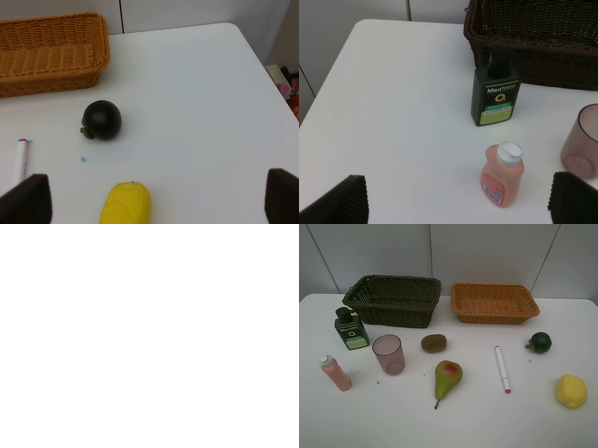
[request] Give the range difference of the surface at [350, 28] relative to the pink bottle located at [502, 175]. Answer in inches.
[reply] The surface at [350, 28] is farther by 17.9 in.
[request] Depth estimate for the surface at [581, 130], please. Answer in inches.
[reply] Its depth is about 15.6 in.
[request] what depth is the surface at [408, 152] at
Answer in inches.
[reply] I'd say 19.4 in.
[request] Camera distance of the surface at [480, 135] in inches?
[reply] 20.4 in.
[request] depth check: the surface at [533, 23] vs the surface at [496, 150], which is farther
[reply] It would be the surface at [533, 23].
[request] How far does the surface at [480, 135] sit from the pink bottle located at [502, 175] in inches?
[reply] ~5.7 in
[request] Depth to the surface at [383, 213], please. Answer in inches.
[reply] Roughly 16.7 in.
